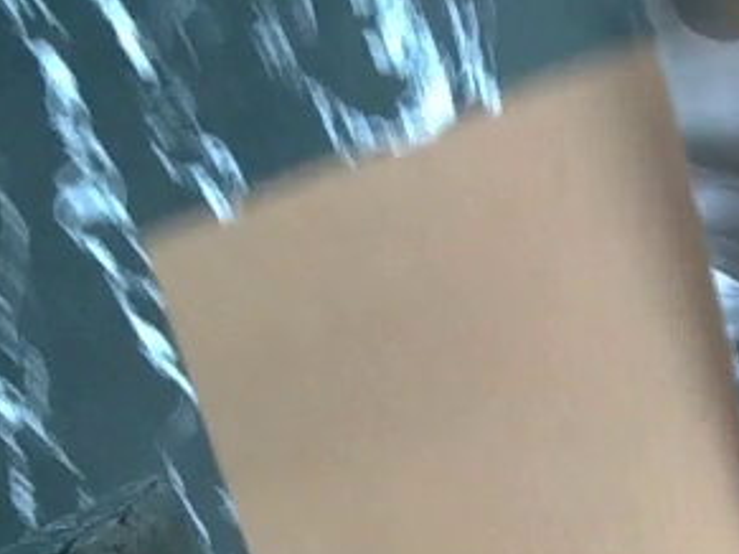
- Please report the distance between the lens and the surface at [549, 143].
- Maybe 43.2 cm.
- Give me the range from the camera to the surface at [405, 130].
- The surface at [405, 130] sits about 44.6 cm away.
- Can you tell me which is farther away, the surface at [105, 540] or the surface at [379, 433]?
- the surface at [379, 433]
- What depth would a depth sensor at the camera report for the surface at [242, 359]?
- Roughly 44.6 cm.
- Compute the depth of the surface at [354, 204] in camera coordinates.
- It's 44.6 cm away.
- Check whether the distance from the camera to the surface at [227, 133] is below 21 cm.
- no
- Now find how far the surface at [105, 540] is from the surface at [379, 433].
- Estimated: 31.1 cm.
